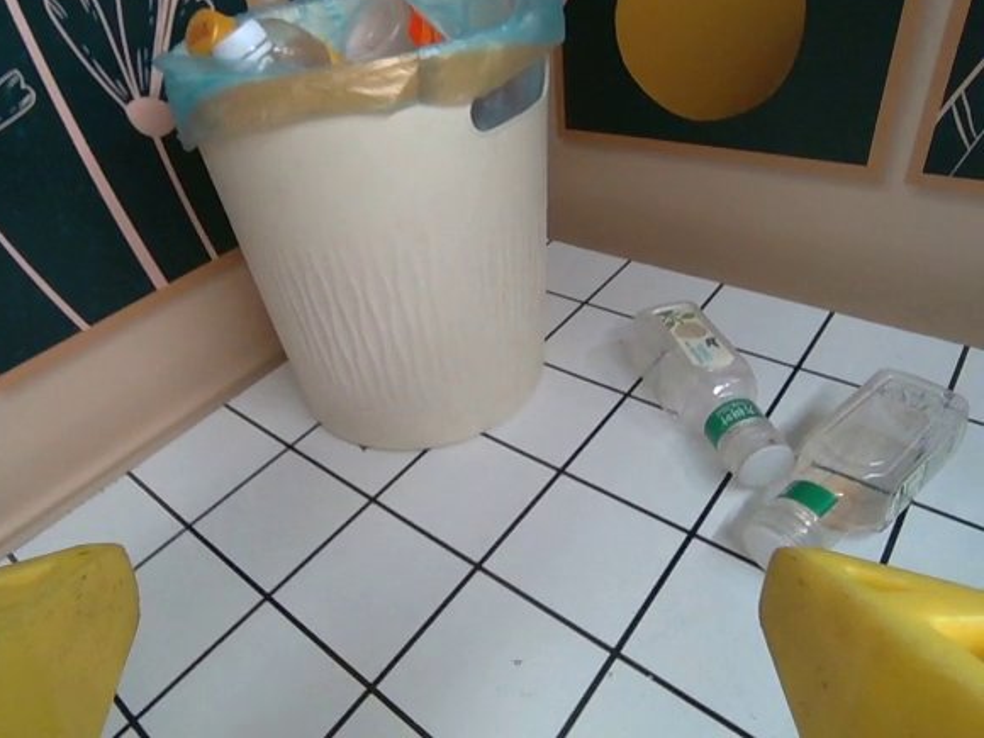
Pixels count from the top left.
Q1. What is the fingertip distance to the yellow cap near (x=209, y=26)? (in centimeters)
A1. 38.9 cm.

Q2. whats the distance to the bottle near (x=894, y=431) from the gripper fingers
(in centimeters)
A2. 41.6 cm.

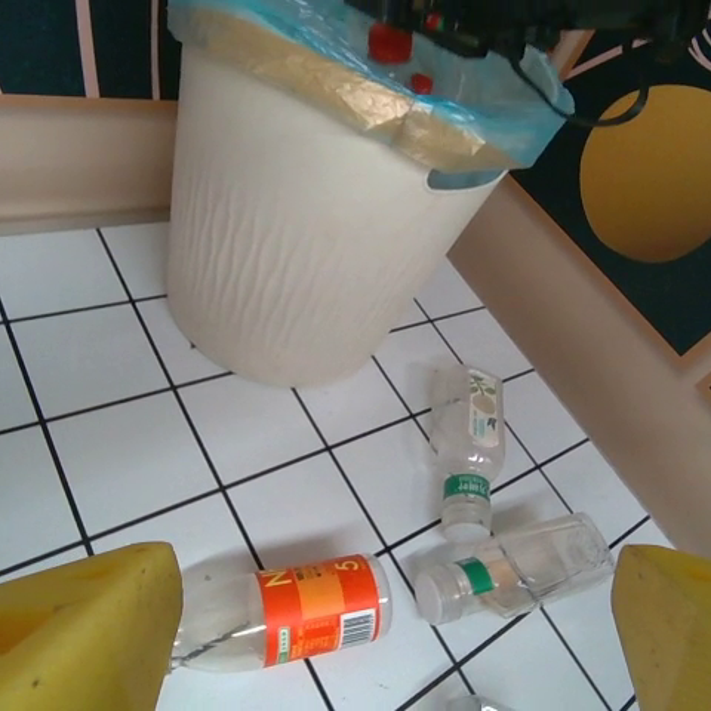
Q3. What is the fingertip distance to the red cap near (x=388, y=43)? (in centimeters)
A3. 33.7 cm.

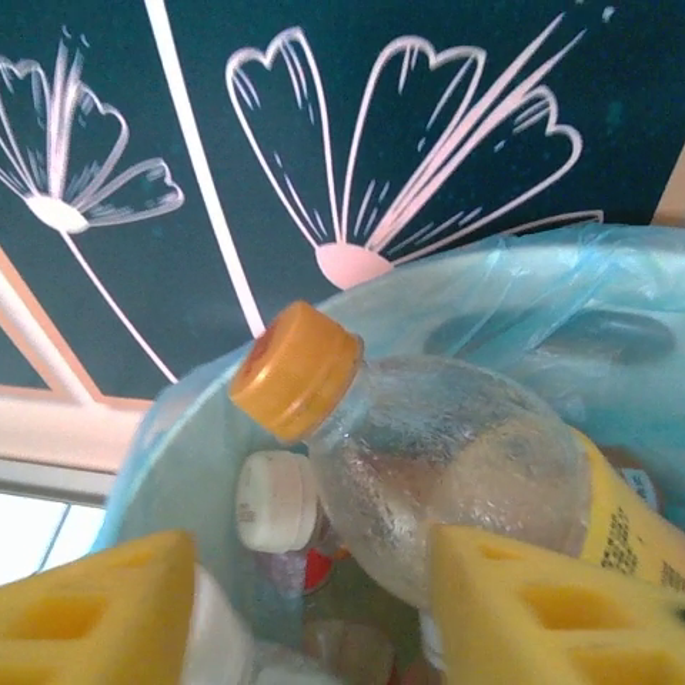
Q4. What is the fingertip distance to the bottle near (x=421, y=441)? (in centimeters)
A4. 4.8 cm.

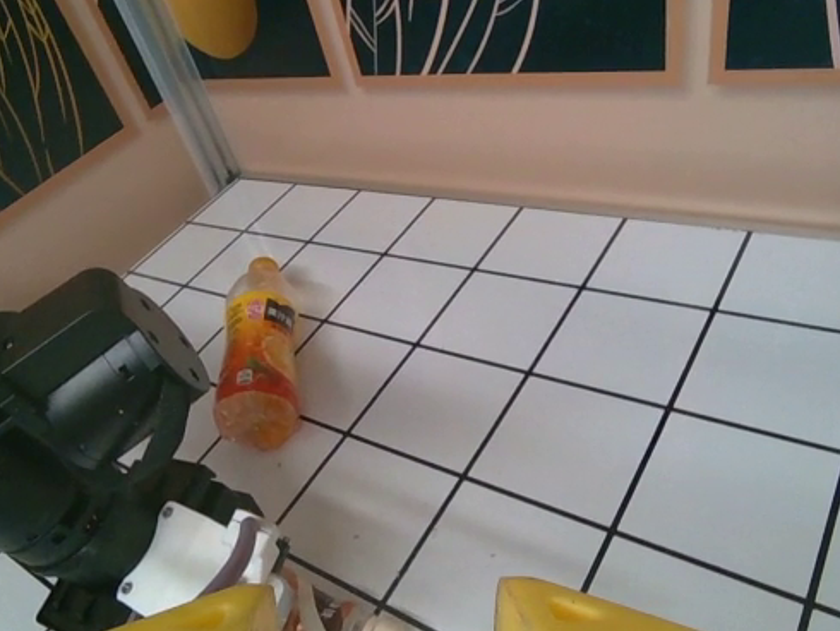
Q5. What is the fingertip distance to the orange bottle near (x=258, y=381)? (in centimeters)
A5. 39.5 cm.

